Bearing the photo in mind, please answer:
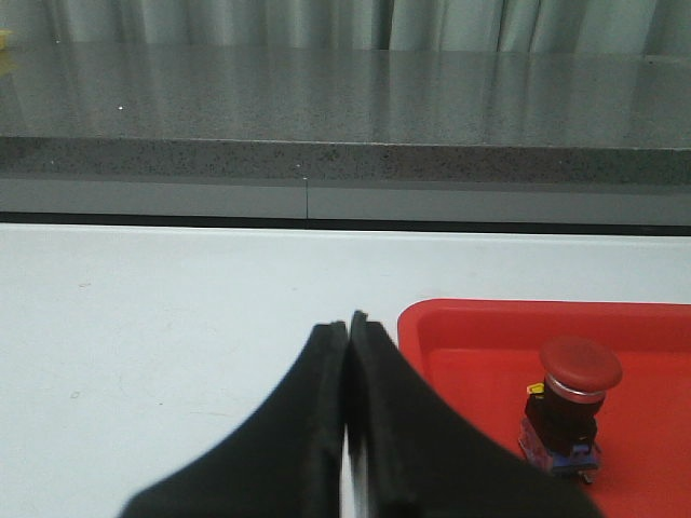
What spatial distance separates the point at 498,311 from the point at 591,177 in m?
0.224

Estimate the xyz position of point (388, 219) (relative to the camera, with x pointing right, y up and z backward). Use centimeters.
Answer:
(4.6, 1.7, -57.7)

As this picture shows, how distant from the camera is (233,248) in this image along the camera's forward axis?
1.732ft

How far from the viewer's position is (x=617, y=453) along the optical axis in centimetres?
30.9

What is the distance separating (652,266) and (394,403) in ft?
1.666

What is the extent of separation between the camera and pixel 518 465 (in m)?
0.064

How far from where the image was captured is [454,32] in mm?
1048

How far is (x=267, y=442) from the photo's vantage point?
70 mm

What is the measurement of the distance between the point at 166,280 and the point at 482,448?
0.446 m

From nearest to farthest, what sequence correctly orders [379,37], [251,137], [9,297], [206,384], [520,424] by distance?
[520,424] < [206,384] < [9,297] < [251,137] < [379,37]

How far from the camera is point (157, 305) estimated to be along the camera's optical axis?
1.447 feet

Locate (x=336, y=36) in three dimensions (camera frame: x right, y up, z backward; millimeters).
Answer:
(-20, 404, -1078)

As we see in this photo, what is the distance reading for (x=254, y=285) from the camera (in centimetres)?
47.0

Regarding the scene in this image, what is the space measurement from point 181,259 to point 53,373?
0.541 ft

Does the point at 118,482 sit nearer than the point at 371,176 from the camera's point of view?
Yes

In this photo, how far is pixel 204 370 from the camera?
0.372 metres

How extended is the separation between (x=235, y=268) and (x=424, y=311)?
19.6 cm

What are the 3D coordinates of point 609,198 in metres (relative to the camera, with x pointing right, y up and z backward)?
(0.273, 0.039, -0.554)

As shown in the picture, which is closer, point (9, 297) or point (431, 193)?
point (9, 297)

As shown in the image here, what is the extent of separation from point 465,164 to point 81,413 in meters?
0.389

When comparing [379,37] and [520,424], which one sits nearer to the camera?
[520,424]

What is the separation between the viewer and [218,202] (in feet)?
1.870

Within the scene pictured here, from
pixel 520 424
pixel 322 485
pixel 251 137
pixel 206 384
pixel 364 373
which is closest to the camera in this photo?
pixel 322 485
